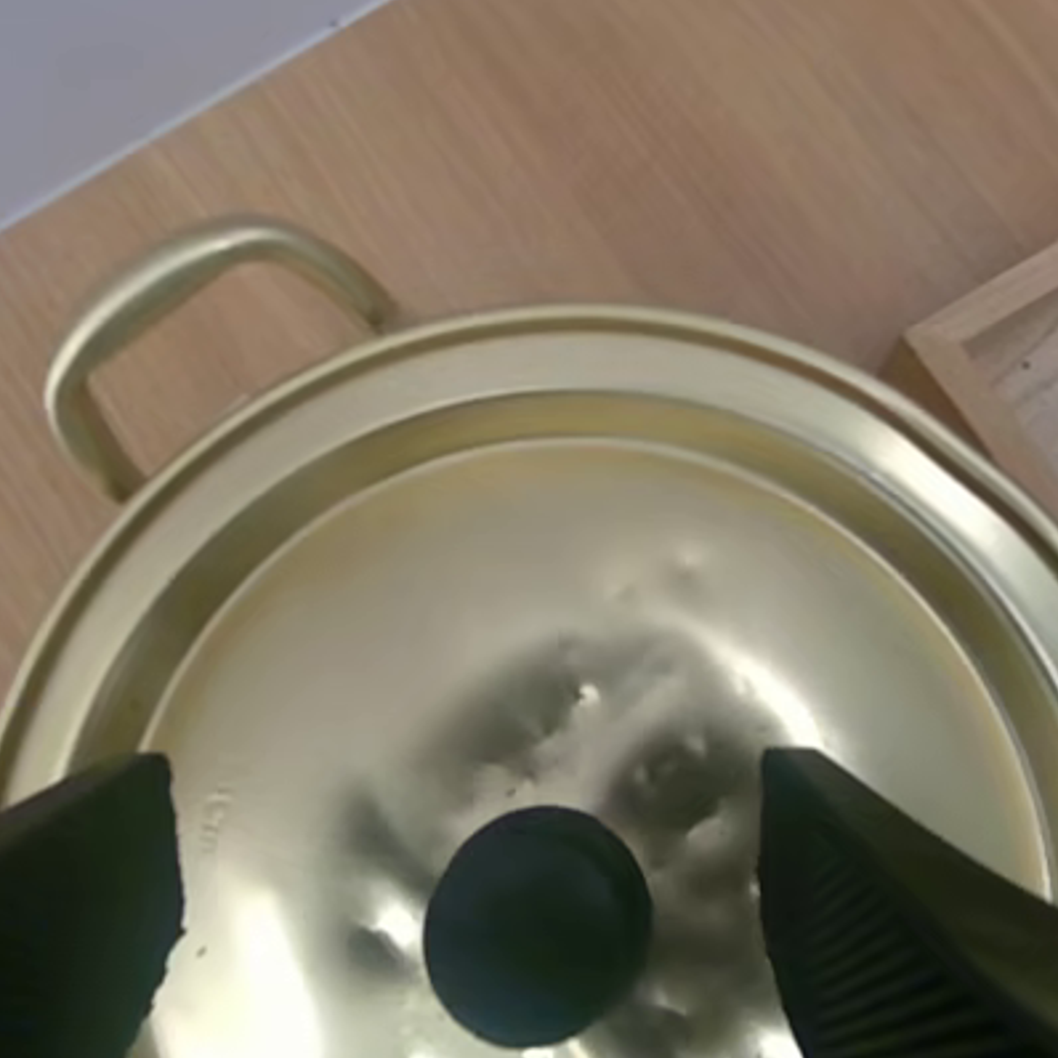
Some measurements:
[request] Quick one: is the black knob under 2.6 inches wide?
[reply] yes
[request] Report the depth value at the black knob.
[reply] The depth is 4.6 inches.
